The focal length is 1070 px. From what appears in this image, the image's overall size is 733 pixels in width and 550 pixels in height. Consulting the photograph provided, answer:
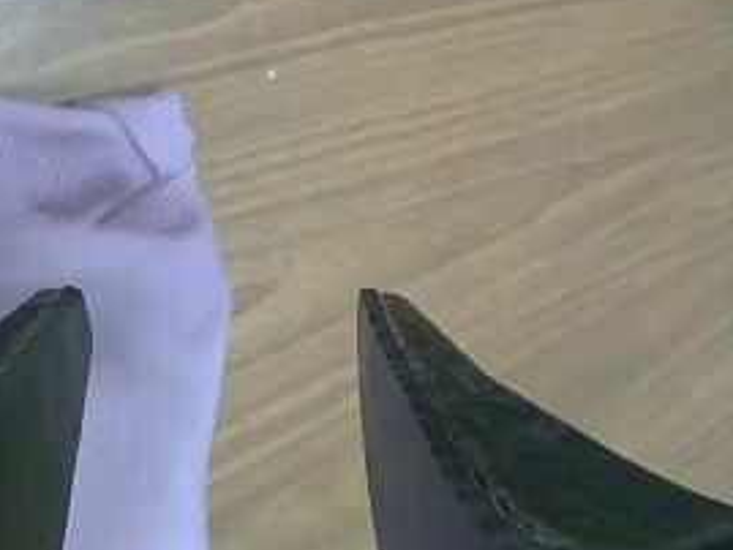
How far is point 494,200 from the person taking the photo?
0.327 metres

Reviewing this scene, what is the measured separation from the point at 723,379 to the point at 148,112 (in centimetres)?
29.5

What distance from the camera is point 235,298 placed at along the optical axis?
26.4 centimetres

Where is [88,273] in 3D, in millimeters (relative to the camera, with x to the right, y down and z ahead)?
(-61, 0, 229)

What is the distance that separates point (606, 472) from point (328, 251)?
201 millimetres

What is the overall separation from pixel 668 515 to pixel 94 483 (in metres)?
0.171

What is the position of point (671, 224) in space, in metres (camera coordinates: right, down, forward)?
(0.110, -0.019, 0.399)

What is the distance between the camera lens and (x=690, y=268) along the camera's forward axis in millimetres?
415

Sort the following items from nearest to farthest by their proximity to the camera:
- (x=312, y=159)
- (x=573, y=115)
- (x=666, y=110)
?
(x=312, y=159), (x=573, y=115), (x=666, y=110)

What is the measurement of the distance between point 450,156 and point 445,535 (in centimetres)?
22.9

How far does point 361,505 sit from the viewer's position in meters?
0.309

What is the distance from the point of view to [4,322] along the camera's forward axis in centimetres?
12.3

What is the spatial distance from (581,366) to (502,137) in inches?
3.66

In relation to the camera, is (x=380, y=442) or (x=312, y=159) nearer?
(x=380, y=442)

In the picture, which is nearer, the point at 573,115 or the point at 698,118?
the point at 573,115

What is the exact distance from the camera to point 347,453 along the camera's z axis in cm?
30.2

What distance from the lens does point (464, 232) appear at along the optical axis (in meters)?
0.320

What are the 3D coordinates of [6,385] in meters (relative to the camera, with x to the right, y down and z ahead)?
(-0.036, 0.011, 0.105)

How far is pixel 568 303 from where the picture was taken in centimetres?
36.3

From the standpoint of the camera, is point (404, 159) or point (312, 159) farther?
point (404, 159)

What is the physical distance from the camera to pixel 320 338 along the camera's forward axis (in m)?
0.286

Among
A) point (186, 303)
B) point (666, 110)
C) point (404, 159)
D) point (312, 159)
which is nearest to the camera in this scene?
point (186, 303)

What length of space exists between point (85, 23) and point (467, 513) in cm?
17.3
